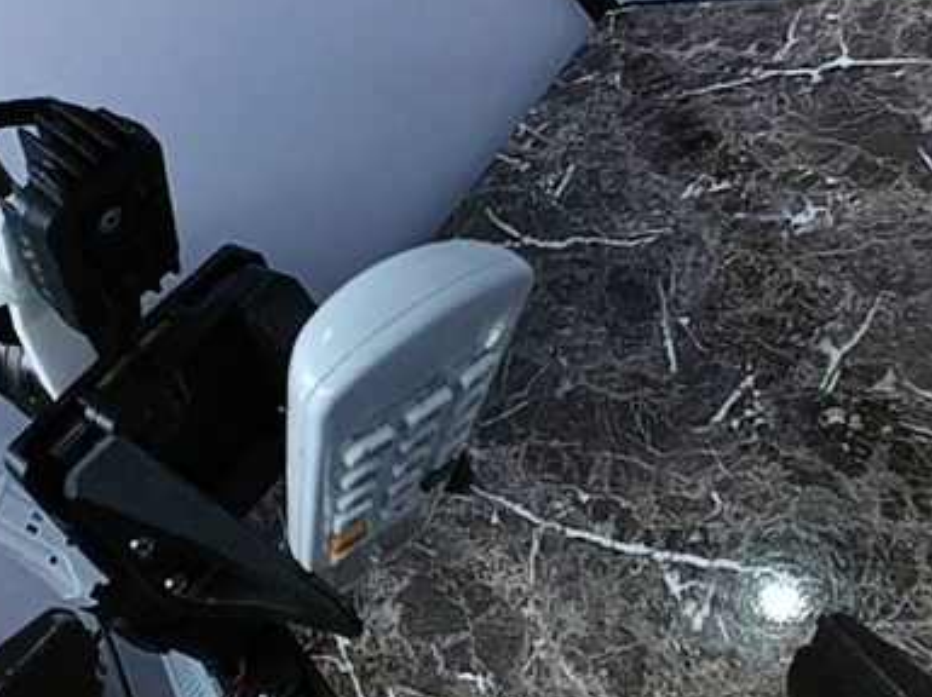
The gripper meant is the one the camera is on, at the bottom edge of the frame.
Counting only the direction the gripper points, the white remote control is ahead of the jaw tips by 4cm.
Before approaching the white remote control, the arm must first move 1cm to the left and 2cm up.
